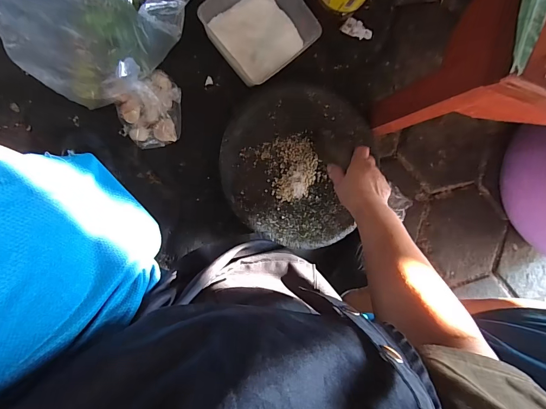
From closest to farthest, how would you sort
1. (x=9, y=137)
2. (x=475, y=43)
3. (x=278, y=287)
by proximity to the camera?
(x=278, y=287), (x=475, y=43), (x=9, y=137)

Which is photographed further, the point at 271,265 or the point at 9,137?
the point at 9,137

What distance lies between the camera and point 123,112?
1.857 ft

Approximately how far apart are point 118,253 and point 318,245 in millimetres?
398

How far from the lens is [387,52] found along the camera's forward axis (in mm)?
716

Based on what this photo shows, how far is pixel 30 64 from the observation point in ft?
1.530

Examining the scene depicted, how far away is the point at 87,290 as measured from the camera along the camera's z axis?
0.254 m

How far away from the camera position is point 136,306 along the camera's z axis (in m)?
0.289

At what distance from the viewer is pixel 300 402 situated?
171 mm

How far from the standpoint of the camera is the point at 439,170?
0.752 meters

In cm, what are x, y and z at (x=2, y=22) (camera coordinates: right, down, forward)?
(-36.8, -24.8, 41.6)

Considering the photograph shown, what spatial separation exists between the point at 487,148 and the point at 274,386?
2.586ft

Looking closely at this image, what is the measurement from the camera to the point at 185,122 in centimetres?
61.1

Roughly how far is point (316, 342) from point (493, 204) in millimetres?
748

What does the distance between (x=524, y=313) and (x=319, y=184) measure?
351 millimetres

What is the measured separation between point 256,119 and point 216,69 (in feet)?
0.475

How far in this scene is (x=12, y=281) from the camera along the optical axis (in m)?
0.196

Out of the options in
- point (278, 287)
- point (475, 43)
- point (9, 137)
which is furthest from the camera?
point (9, 137)

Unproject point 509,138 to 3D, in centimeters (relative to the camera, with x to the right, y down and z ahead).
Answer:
(50.4, -14.2, 76.2)

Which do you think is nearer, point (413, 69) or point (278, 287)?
point (278, 287)

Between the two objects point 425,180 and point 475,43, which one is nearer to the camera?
point 475,43

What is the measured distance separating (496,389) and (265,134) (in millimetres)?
475

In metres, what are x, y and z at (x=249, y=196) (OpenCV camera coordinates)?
(-0.045, -0.014, 0.597)
